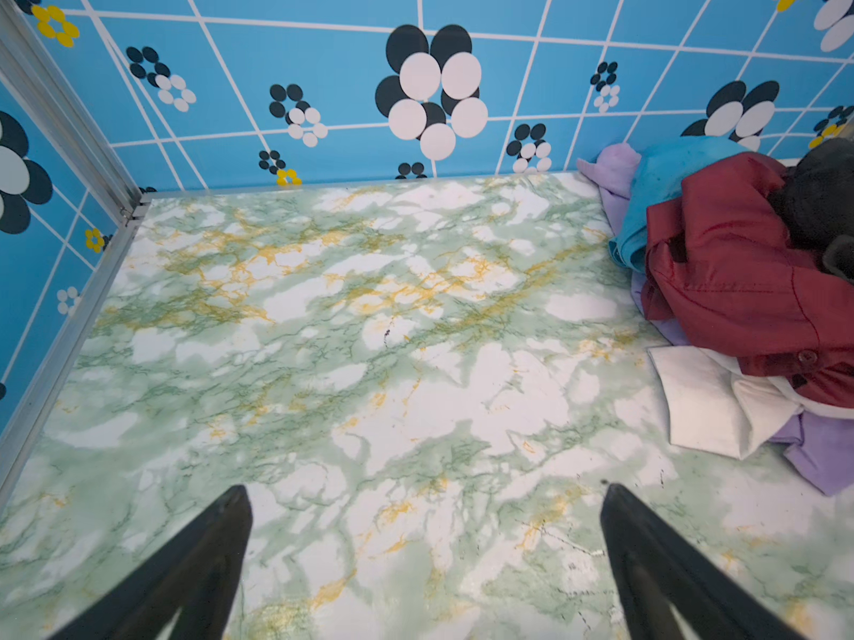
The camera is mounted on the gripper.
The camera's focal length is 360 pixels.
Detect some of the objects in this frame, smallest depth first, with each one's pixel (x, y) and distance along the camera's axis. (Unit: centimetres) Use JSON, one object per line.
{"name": "purple cloth", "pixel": [671, 329], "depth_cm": 39.7}
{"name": "light blue cloth", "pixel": [662, 169], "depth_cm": 42.4}
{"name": "purple cloth", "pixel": [614, 170], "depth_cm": 55.1}

